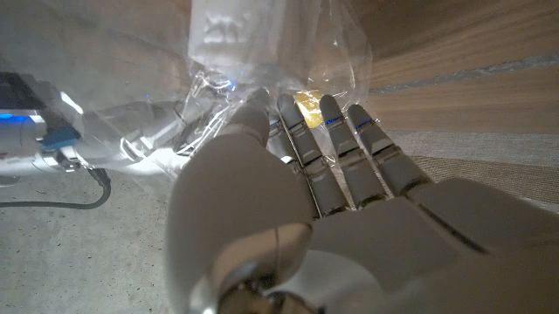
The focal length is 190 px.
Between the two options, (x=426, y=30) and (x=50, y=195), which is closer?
(x=426, y=30)

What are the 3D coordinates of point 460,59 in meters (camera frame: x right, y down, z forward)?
(0.145, -0.079, 0.156)

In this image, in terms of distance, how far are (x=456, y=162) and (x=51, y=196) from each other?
3.228ft

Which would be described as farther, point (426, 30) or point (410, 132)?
point (410, 132)

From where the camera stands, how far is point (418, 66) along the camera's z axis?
180 millimetres

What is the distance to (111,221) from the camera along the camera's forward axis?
1.974 feet

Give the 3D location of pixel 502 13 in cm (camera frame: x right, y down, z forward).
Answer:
(12.5, -7.9, 10.9)

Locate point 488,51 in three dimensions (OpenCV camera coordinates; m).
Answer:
(0.150, -0.076, 0.139)

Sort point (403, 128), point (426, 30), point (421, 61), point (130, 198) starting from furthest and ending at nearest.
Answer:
1. point (130, 198)
2. point (403, 128)
3. point (421, 61)
4. point (426, 30)

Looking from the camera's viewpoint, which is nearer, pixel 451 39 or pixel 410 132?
pixel 451 39

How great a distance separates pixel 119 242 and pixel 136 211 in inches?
4.04

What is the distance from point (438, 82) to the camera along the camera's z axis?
0.198 meters

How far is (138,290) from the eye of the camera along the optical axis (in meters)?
0.663

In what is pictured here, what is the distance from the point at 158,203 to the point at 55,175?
256 mm

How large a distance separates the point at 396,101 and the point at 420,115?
78 mm

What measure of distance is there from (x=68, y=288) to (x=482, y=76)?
0.991 m

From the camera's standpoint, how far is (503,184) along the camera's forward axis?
0.313 metres

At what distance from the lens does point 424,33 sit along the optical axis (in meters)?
0.138

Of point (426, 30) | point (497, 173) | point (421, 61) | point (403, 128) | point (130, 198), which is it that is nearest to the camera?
point (426, 30)

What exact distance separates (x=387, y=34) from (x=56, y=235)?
86.3cm

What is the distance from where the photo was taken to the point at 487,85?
182 millimetres

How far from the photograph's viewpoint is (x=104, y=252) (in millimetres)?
605

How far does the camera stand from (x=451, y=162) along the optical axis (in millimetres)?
382
